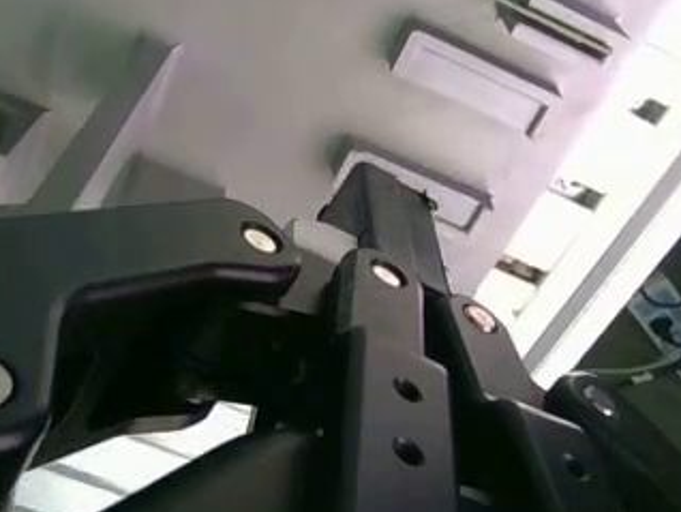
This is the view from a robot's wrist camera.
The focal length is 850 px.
the spot at pixel (273, 121) range from camera:
30.5 centimetres
the spot at pixel (157, 382) range from camera:
11.3 centimetres
the spot at pixel (337, 328) range from camera:
11.0 centimetres
